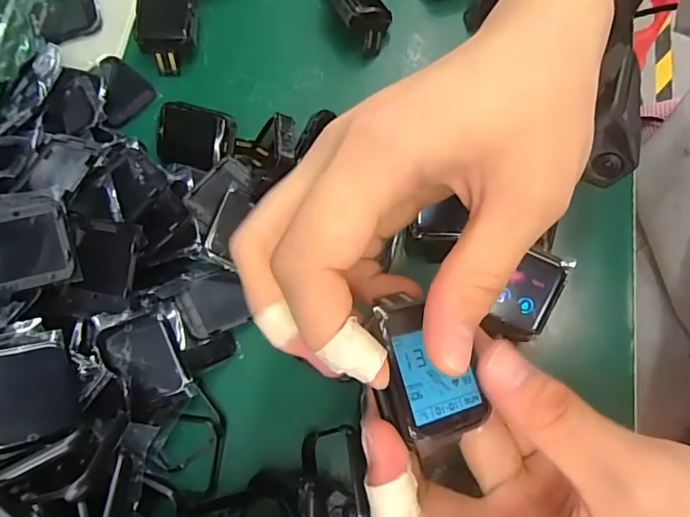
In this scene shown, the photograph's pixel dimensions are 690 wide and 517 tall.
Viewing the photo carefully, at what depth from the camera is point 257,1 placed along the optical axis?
31.9 cm

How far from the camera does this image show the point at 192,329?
0.782 feet

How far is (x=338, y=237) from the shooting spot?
4.86 inches

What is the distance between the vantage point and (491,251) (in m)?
0.14

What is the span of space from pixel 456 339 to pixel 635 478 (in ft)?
0.19

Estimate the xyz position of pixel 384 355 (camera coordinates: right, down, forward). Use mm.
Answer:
(11, 27, 135)

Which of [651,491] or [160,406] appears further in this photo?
[160,406]

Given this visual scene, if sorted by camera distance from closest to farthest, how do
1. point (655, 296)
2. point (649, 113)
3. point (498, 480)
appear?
point (498, 480)
point (655, 296)
point (649, 113)

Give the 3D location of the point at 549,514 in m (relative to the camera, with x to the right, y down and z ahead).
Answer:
(0.066, 0.083, 0.152)

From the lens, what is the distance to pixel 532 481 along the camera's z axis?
156mm

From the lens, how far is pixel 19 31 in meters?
0.32

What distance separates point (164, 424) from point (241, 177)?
128 millimetres

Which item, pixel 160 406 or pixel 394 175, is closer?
pixel 394 175

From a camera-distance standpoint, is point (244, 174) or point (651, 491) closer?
point (651, 491)

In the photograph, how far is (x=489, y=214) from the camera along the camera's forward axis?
0.448 feet

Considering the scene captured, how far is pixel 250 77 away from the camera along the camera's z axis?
30.1 centimetres

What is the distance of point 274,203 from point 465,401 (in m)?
0.08

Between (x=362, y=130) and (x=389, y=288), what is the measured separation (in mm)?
67

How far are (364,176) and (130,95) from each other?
0.23 metres

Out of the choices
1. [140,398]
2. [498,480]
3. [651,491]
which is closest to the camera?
[651,491]

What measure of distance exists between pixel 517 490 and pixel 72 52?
1.054 ft

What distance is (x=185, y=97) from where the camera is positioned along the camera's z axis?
298 millimetres

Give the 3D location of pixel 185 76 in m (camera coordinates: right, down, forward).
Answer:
(-0.091, -0.105, 0.301)
